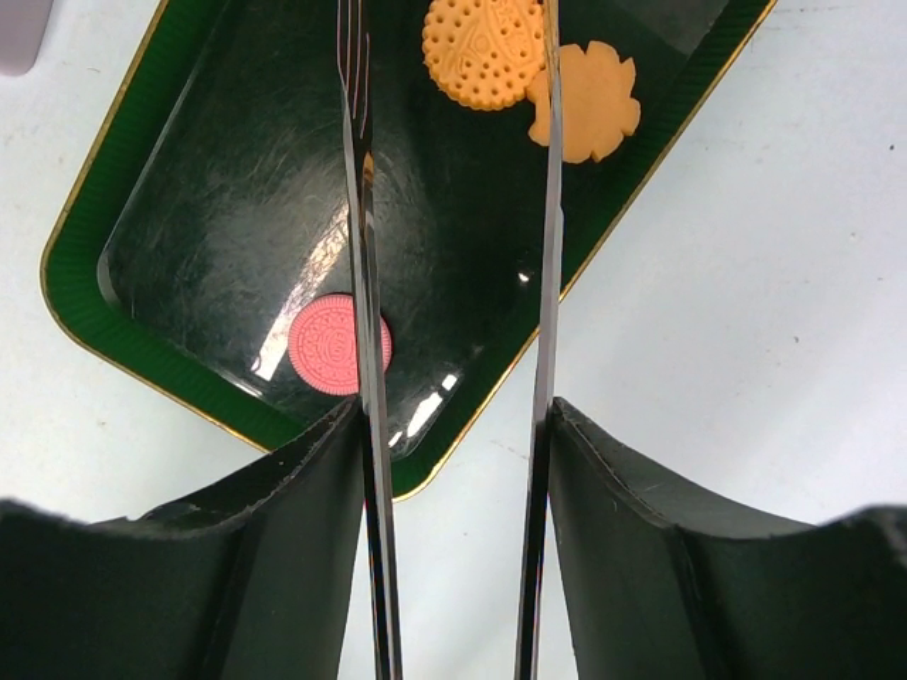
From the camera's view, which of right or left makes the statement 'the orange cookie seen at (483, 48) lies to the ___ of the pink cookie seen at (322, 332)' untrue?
Left.
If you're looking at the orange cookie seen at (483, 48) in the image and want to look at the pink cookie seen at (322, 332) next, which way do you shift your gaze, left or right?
Left.
